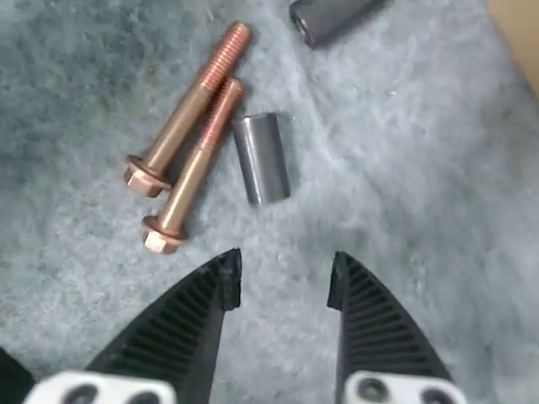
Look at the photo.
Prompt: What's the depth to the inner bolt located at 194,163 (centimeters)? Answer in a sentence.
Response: The depth of the inner bolt located at 194,163 is 15.3 centimeters.

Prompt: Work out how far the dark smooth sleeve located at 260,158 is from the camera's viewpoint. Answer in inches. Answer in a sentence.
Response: Relative to the camera, the dark smooth sleeve located at 260,158 sits at a depth of 5.9 inches.

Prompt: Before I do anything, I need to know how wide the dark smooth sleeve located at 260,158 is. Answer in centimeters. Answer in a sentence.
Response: To fit around the dark smooth sleeve located at 260,158, the fingers should spread 1.8 centimeters.

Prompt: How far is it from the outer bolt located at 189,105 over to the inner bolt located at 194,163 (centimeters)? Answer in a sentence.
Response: A straight line from the outer bolt located at 189,105 to the inner bolt located at 194,163 would be 2.3 centimeters long.

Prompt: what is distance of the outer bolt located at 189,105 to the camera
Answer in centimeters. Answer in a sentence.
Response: From the viewpoint of this photo, the outer bolt located at 189,105 is 14.8 centimeters away.

